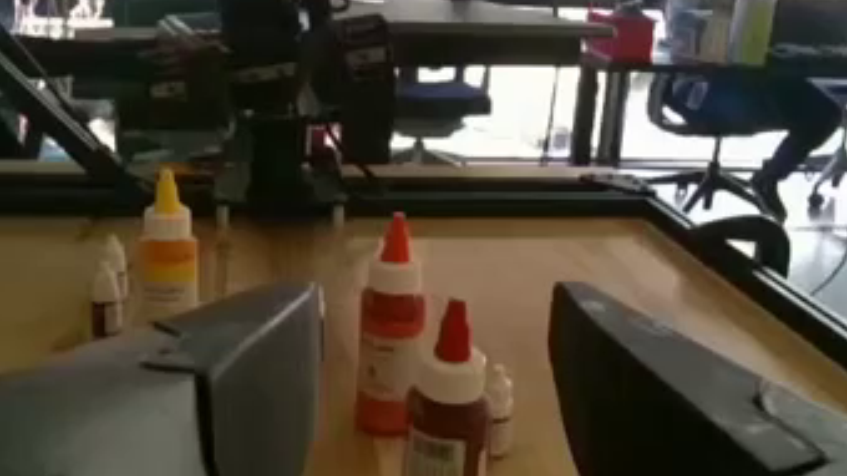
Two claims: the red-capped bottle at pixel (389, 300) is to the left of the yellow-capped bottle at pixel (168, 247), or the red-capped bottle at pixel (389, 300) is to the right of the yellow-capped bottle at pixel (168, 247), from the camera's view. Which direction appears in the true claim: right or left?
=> Right.
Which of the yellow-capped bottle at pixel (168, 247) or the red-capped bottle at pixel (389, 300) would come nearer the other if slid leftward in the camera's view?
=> The red-capped bottle.
